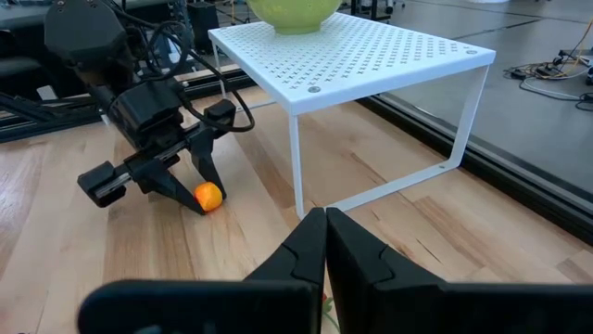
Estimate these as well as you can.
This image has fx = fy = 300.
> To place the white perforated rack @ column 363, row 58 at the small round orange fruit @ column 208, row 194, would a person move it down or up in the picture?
Down.
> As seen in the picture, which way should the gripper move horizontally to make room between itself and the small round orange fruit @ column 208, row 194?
Right.
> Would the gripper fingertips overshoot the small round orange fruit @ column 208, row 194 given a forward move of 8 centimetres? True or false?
False.
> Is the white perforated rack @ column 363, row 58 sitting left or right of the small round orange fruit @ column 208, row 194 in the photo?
Right.
